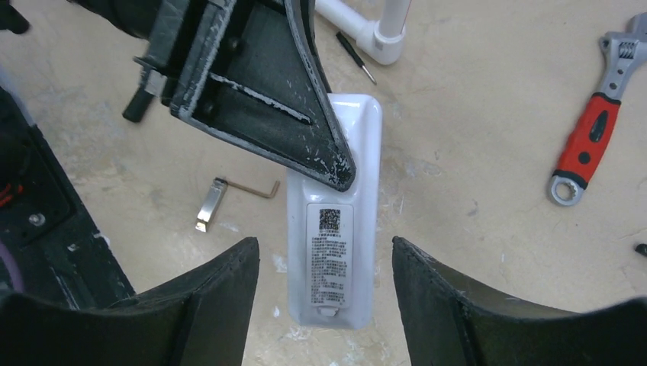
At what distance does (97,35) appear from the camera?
1.373 ft

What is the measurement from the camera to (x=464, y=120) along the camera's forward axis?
1.211ft

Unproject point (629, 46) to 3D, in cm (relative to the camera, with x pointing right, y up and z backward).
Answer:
(33.5, 15.8, -36.7)

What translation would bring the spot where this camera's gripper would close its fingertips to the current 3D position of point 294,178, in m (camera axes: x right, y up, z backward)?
(-0.016, 0.031, -0.024)

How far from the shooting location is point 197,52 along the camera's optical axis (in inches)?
5.27

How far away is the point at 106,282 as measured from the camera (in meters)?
0.35

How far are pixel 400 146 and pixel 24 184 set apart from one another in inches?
16.80

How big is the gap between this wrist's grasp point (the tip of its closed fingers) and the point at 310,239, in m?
0.03

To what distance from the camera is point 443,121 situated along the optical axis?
1.215 feet

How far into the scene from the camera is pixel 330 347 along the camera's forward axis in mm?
325

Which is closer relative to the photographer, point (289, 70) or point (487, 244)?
point (289, 70)

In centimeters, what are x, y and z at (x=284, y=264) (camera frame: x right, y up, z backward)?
(-4.7, -8.1, -34.5)

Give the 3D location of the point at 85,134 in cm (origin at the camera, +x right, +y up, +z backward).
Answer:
(-29.0, 6.3, -38.8)

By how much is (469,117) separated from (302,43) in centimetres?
28.6

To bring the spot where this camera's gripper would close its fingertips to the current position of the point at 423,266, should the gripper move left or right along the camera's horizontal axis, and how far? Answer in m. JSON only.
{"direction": "right", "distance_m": 0.031}

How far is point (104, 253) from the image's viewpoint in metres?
0.36

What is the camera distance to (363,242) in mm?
174

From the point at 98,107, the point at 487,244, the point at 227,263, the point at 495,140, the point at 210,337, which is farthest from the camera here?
the point at 98,107

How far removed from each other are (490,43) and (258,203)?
32.9cm

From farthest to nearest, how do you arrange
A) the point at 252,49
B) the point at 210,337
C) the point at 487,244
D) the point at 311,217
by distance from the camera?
the point at 487,244, the point at 311,217, the point at 252,49, the point at 210,337

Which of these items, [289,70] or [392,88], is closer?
[289,70]

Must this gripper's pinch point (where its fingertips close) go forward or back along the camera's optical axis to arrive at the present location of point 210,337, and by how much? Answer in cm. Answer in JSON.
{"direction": "back", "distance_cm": 6.3}

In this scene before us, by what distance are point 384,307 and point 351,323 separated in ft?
0.52

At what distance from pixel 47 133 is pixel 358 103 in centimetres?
42.0

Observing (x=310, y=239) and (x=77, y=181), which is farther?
(x=77, y=181)

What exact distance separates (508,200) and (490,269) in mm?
76

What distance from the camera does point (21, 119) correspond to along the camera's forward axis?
394mm
